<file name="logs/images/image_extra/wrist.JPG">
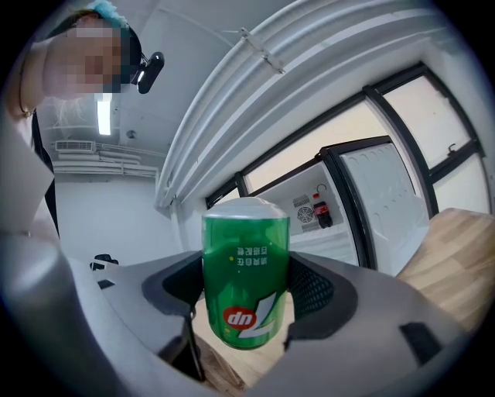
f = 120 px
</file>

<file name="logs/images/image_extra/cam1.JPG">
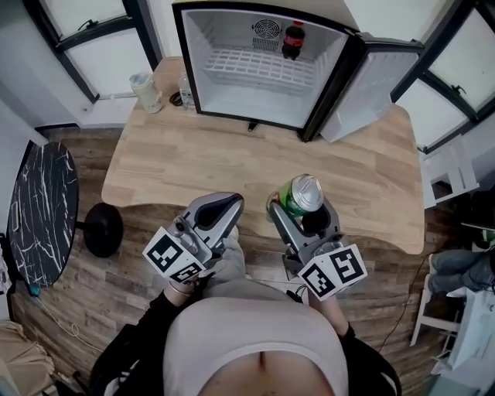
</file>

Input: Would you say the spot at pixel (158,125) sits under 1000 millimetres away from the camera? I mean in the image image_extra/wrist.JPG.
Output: no
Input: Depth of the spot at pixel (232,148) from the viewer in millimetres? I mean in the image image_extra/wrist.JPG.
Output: 1245 millimetres
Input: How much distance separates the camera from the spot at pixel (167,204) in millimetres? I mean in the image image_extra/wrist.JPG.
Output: 2220 millimetres
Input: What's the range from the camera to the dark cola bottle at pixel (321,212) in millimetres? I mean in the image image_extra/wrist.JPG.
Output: 464 millimetres
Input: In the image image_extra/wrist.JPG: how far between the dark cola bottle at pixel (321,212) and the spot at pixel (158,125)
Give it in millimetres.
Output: 2888 millimetres
